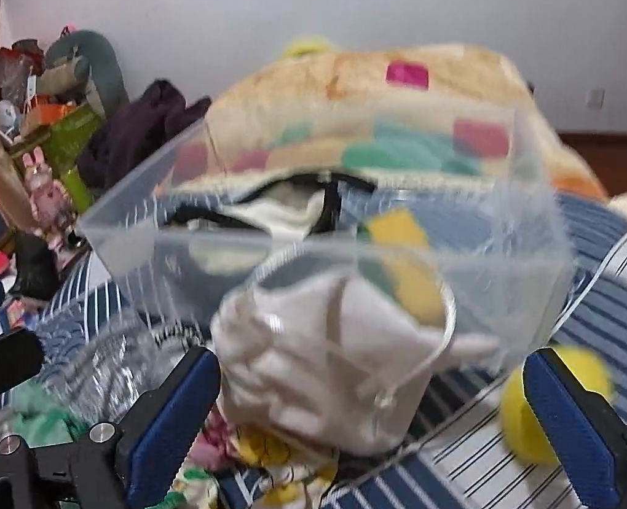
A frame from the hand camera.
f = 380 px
Between the white pouch at column 332, row 366 and the sponge at column 399, row 231, the greater distance from the camera belongs to the sponge.
The segment joining the sponge at column 399, row 231 and the white pouch at column 332, row 366 has a length of 3.8 inches.
From the viewpoint of this photo, the spot at pixel column 506, row 491 is 4.5 inches away.
The camera is separated from the spot at pixel column 173, row 105 by 30.6 inches.
